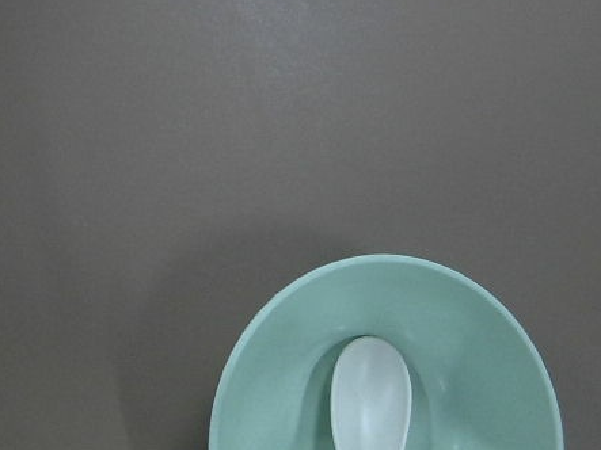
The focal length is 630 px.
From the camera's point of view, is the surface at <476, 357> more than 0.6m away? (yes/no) No
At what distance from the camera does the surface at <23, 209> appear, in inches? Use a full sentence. The surface at <23, 209> is at a depth of 10.4in.
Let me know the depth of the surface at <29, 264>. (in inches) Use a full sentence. Along the camera's viewing axis, the surface at <29, 264> is 10.2in out.
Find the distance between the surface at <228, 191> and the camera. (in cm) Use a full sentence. The distance between the lens and the surface at <228, 191> is 28.8cm.
